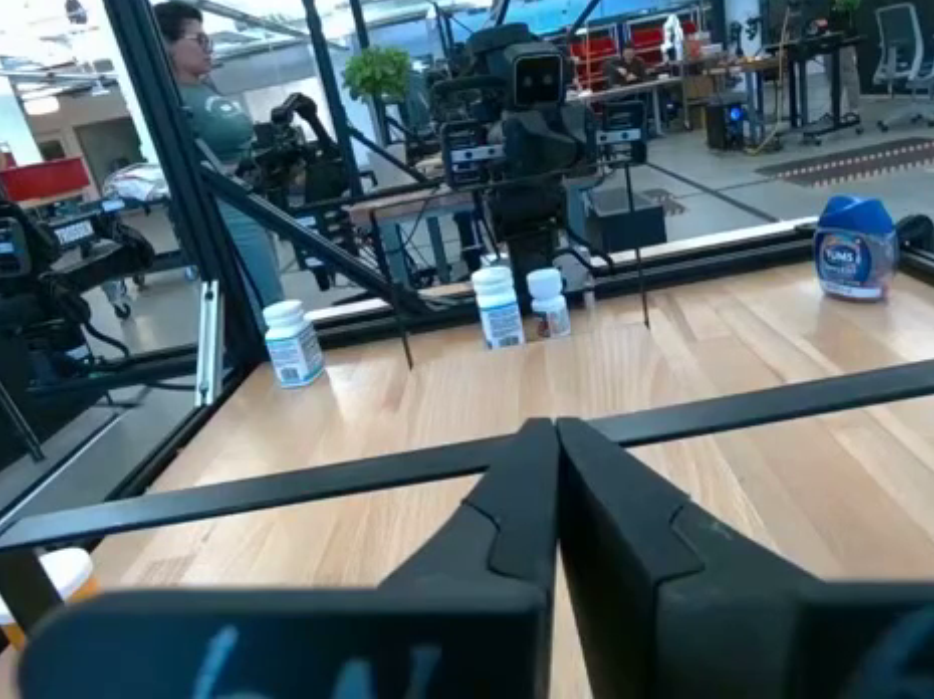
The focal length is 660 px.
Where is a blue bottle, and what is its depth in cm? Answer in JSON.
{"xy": [856, 244], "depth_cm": 59.2}
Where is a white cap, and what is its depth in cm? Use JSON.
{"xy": [67, 565], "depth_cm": 33.5}
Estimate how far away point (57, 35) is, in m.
3.363
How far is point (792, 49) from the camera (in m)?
4.111
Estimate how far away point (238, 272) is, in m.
0.758
